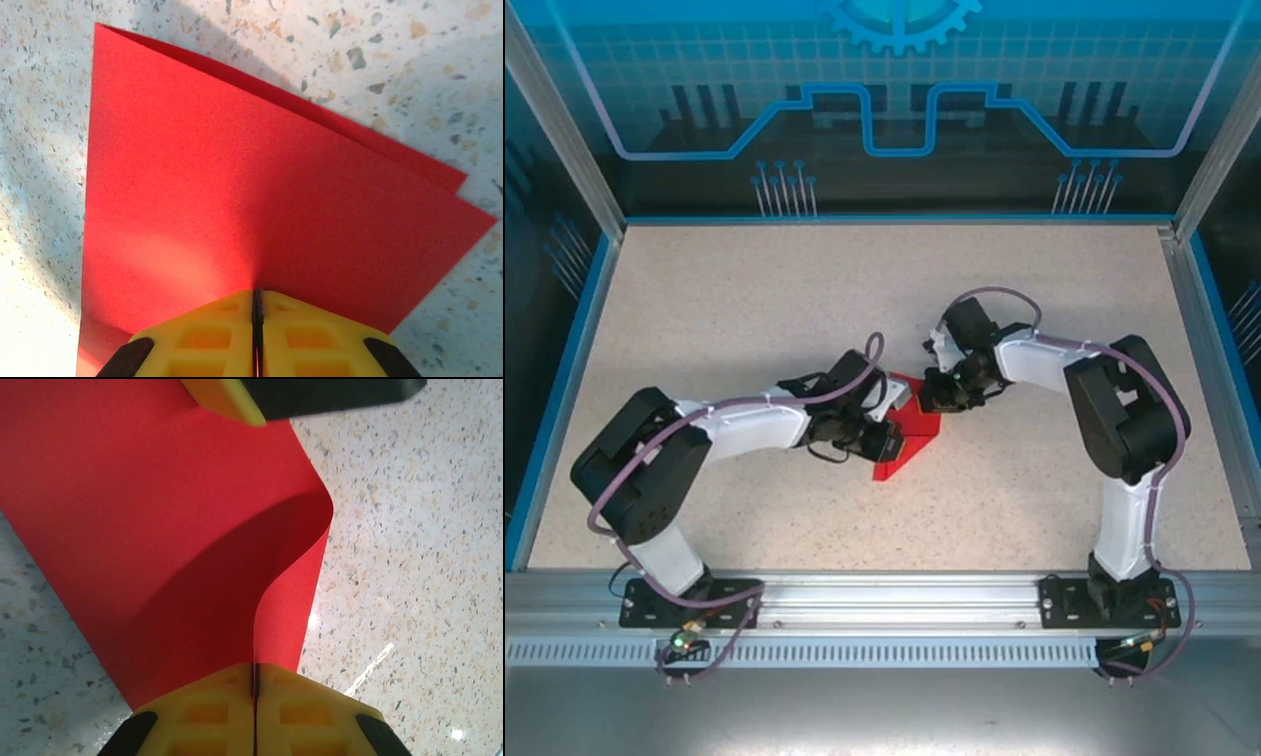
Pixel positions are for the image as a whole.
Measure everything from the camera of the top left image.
* **camera-to-paper at (237, 204) distance:** 8.5 cm
* **camera-to-pixel (463, 235) distance:** 6.3 cm
* **camera-to-pixel (171, 82) distance:** 8.3 cm
* **camera-to-pixel (338, 240) distance:** 7.6 cm
* **camera-to-pixel (80, 178) distance:** 12.8 cm
* **camera-to-pixel (256, 82) distance:** 7.7 cm
* **range to pixel (383, 113):** 6.5 cm
* **depth reading for pixel (222, 334):** 7.0 cm
